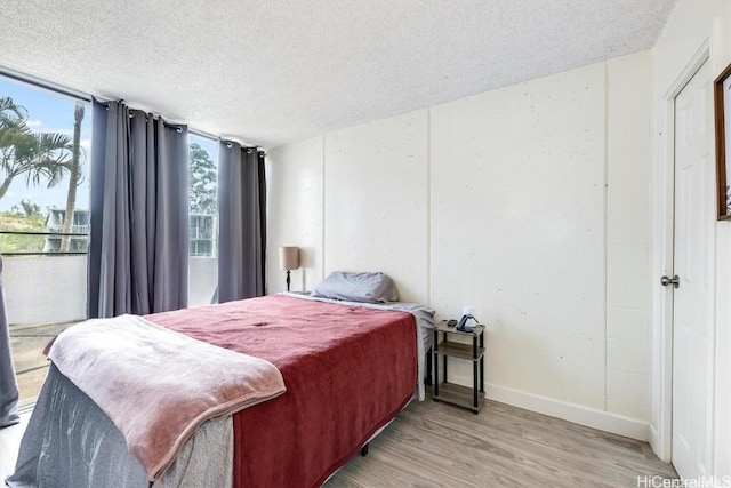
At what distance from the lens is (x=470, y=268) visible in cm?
261

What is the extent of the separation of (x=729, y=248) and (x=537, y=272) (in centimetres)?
124

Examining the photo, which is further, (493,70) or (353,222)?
(353,222)

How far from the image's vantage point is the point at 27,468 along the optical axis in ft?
5.12

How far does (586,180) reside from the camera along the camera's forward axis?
2.16 metres

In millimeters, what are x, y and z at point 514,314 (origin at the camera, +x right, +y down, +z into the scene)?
(1169, 555, 2416)

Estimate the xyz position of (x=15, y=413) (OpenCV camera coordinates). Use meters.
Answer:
(-2.43, 1.17, 2.14)

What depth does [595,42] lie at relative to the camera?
1934 mm

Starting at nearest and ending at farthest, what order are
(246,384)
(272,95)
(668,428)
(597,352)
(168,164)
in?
(246,384)
(668,428)
(597,352)
(272,95)
(168,164)

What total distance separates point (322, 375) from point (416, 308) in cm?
127

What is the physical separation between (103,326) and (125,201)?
1379 mm

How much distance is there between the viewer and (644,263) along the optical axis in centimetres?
197

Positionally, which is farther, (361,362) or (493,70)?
(493,70)

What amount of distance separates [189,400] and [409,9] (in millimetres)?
2059

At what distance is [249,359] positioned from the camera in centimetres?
134

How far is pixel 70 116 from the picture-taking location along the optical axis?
265 cm

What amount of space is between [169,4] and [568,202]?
2.74m

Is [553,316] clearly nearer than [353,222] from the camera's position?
Yes

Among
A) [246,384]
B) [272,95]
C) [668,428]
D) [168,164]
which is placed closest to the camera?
[246,384]

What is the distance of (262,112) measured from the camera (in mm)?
2969

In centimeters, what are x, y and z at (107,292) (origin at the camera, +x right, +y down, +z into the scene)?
(-217, 40, 259)

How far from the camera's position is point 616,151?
2066 mm

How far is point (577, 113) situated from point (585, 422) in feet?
7.06
